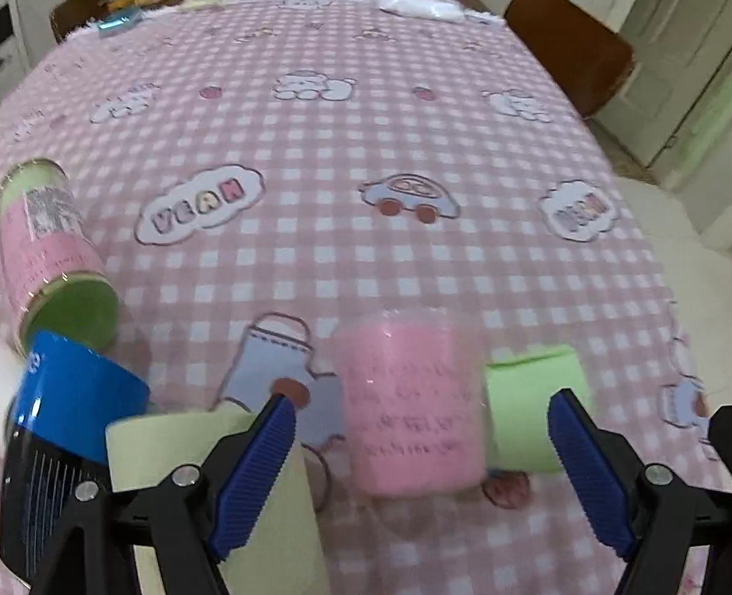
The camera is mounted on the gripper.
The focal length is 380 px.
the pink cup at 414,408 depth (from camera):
14 centimeters.
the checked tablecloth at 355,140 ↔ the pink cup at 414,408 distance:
23 centimeters.
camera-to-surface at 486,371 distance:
15 centimeters.
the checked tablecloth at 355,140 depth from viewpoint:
29 centimeters.
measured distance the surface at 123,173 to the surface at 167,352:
17 centimeters.
